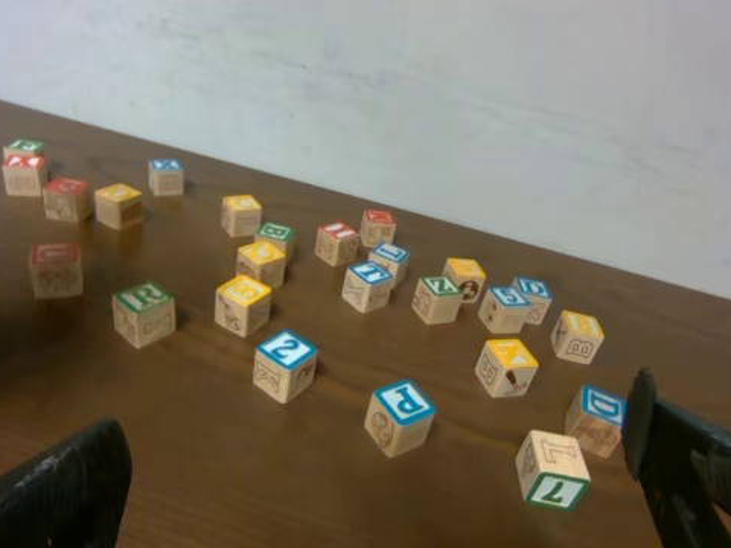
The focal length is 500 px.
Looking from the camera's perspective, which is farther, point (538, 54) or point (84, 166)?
point (84, 166)

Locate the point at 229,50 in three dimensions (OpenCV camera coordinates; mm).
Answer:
(-161, -265, 583)

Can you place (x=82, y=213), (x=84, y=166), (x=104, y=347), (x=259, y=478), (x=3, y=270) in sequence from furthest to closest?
(x=84, y=166) > (x=82, y=213) > (x=3, y=270) > (x=104, y=347) > (x=259, y=478)

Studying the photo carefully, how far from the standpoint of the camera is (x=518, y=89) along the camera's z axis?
528 millimetres

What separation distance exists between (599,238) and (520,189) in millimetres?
112

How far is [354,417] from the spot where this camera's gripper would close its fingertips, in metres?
0.235

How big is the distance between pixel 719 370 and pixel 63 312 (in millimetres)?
557

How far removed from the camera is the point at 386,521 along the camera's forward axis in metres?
0.266

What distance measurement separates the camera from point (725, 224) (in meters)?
0.542

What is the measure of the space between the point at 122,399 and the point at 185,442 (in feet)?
0.168

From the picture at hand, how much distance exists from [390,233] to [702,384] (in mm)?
315

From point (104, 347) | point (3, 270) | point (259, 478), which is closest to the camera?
point (259, 478)

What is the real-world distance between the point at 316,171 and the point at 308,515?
450 mm

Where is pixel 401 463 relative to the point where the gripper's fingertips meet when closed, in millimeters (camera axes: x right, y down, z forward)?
(21, 80, 204)

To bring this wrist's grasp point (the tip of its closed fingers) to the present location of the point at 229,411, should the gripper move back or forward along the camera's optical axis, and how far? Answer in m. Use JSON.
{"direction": "forward", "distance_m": 0.212}

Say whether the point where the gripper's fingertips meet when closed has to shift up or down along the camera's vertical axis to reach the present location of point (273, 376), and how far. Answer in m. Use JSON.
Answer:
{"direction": "down", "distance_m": 0.031}

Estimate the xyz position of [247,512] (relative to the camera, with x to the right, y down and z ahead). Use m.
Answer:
(-0.061, 0.123, 0.255)

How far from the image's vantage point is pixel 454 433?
0.327 m

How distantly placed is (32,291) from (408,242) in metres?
0.351

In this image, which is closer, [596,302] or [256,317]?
[256,317]

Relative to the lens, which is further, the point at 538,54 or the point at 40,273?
the point at 538,54

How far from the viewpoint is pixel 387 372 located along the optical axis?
36.6 cm

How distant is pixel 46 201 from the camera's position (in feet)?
1.449

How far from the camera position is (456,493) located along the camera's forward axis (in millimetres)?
288

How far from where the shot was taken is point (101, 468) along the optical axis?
86 millimetres

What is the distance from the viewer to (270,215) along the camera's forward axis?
1.774ft

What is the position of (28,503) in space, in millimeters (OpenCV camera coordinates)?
(-47, 32, 68)
